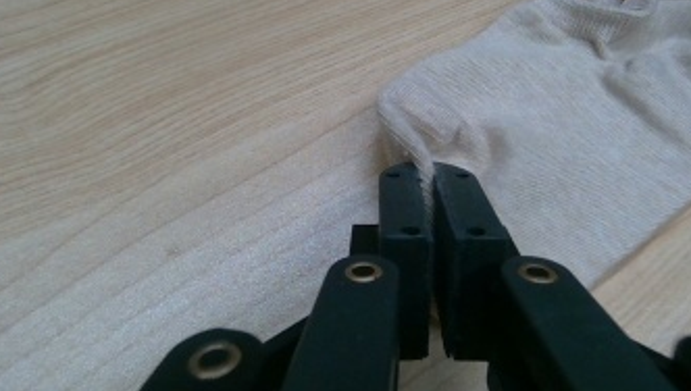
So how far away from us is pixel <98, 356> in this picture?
About 99mm
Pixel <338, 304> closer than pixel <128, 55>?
Yes
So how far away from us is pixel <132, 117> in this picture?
About 129mm
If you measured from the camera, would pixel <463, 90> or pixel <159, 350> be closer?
Pixel <159, 350>
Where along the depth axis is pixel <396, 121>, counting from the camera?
About 108mm
